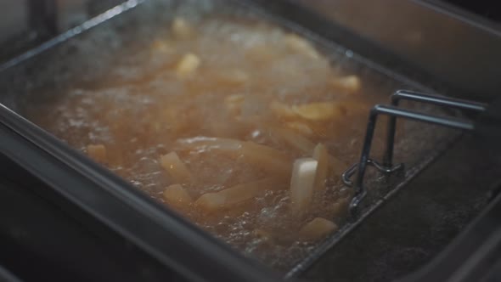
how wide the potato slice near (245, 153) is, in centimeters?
around 1.0 cm

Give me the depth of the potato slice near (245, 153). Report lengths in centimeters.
around 52.4 cm

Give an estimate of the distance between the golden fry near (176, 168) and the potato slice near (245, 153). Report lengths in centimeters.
around 3.7 cm

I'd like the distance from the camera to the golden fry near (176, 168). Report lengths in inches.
around 20.3 in

